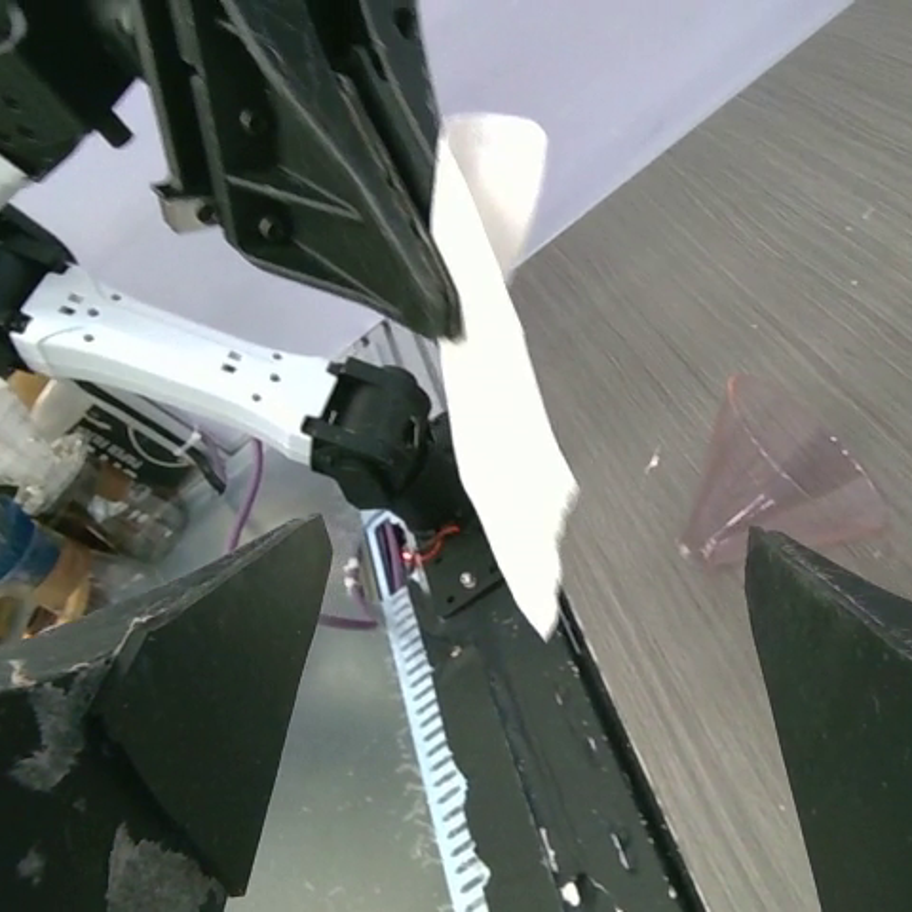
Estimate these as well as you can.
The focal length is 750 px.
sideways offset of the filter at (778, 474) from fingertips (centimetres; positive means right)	14.8
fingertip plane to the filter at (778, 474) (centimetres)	20.9
